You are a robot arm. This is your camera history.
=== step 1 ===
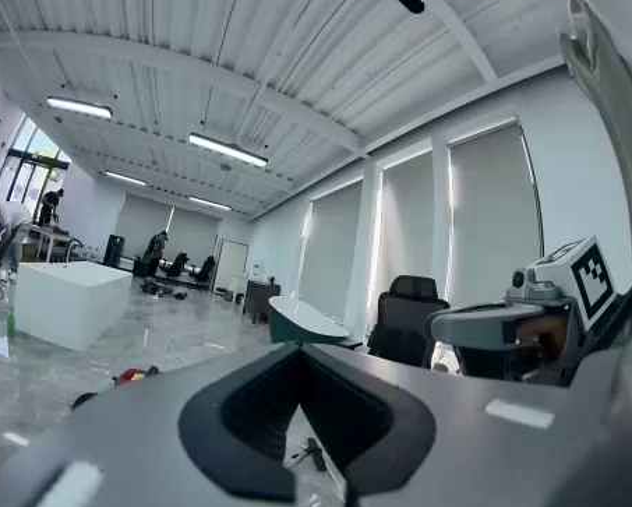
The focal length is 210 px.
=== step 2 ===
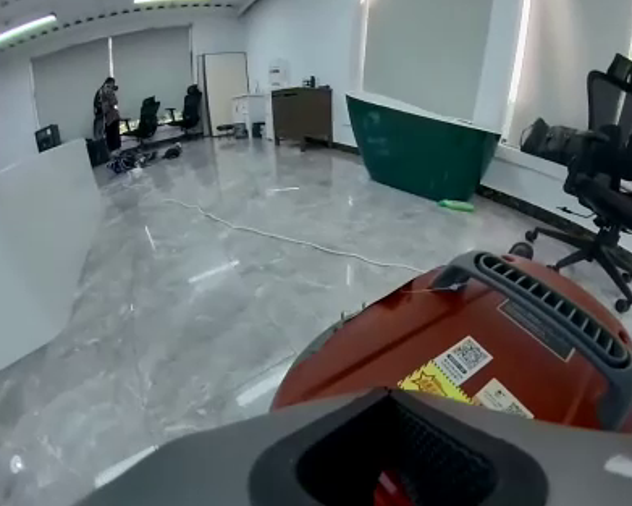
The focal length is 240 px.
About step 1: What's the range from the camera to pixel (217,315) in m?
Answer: approx. 3.76 meters
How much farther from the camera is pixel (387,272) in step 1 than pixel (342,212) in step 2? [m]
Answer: 1.03 meters
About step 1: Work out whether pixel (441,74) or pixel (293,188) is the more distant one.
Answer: pixel (293,188)
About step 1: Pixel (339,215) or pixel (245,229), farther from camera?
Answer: pixel (245,229)
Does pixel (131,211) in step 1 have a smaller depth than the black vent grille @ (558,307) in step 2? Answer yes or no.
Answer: no
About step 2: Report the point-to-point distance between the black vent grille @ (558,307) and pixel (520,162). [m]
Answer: approx. 1.91 meters
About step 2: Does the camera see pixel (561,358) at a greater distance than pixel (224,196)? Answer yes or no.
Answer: no
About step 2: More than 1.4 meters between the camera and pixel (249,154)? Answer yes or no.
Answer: yes
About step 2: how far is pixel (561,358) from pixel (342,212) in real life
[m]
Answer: approx. 1.31 meters
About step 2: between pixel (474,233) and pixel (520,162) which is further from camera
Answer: pixel (520,162)
